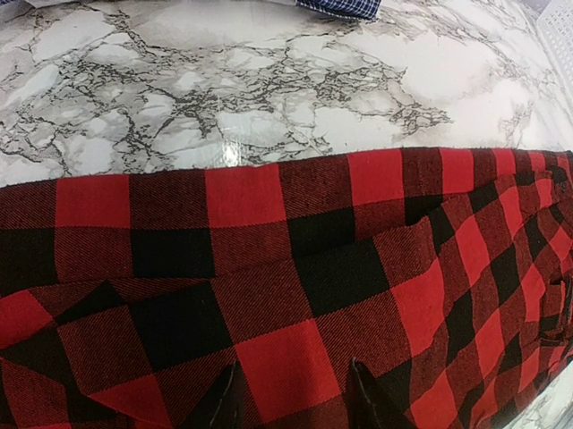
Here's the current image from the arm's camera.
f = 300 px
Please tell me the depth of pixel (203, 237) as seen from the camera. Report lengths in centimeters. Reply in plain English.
Measured from the camera, pixel (203, 237) is 13.5 centimeters away.
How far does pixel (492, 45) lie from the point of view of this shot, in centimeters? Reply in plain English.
Pixel (492, 45) is at a depth of 27.0 centimeters.
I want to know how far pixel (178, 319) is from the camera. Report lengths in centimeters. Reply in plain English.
The camera sees pixel (178, 319) at a depth of 11.9 centimeters.
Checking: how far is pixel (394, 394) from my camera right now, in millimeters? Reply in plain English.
Along the camera's viewing axis, pixel (394, 394) is 130 millimeters out.
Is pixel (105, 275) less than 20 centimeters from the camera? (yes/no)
Yes.
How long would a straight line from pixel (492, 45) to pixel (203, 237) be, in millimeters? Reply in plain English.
Straight-line distance, pixel (492, 45) to pixel (203, 237): 387 millimeters.
